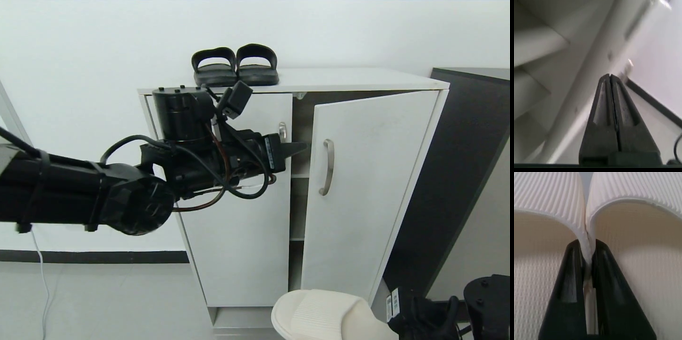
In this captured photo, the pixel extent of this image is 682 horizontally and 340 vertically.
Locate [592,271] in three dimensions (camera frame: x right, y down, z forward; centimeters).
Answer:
(-0.4, 0.9, 10.7)

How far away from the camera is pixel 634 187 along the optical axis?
0.116 metres

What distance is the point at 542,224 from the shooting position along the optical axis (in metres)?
0.133

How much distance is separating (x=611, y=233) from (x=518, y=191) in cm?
6.7

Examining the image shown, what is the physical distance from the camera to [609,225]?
135 millimetres

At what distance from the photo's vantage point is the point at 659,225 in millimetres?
138

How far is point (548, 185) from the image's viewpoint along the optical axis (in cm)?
11.8

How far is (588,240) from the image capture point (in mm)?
107

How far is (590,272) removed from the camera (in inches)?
4.23

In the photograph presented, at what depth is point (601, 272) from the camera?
0.301 ft

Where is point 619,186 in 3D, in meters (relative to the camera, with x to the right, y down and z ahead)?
(0.013, -0.042, 0.116)

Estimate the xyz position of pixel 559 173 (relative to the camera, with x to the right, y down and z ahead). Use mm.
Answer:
(-28, -60, 133)

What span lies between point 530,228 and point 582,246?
0.168ft

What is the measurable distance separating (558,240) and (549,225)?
0.52 inches

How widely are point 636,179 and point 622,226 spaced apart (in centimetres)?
3.2

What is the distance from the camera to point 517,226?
13.0 centimetres
